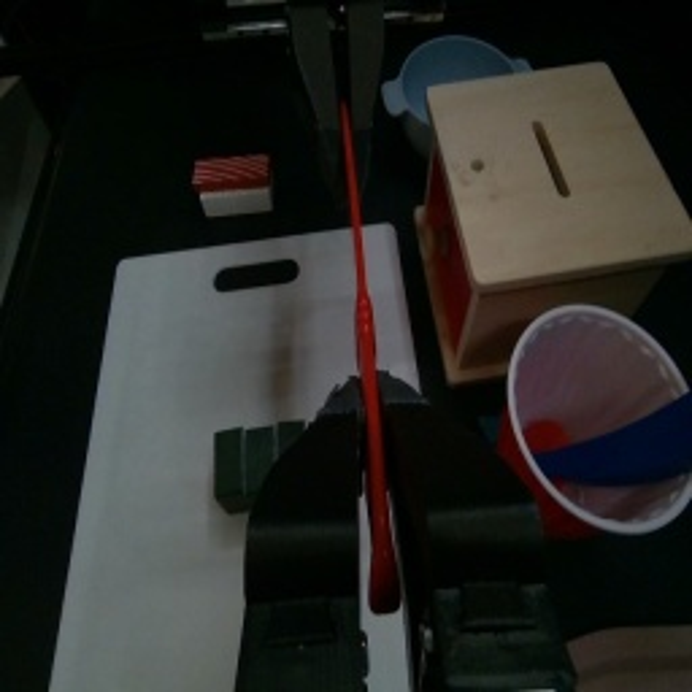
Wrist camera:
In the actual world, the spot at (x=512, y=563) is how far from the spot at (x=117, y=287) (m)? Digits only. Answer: 0.408
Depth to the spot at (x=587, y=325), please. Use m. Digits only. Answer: 0.243
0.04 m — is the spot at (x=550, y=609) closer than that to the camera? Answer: no
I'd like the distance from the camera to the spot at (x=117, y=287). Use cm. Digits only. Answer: 39.1
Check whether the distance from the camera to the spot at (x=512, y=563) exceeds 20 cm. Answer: no
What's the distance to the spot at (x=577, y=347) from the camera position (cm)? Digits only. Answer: 25.3
